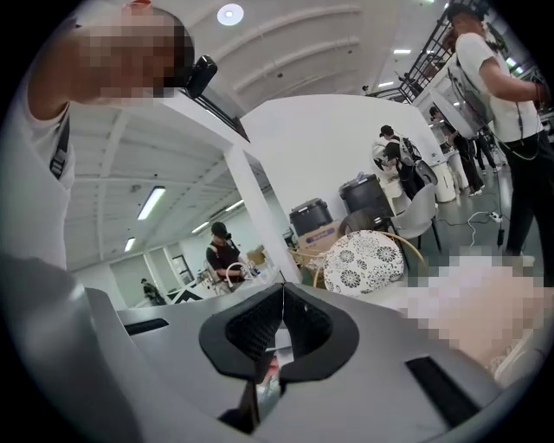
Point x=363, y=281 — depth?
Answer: 0.53 metres.
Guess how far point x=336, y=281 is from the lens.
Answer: 0.59 metres.
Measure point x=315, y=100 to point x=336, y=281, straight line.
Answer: 3.20 metres.
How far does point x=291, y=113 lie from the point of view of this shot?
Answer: 2.26 metres.
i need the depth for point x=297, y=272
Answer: 1.82 metres.
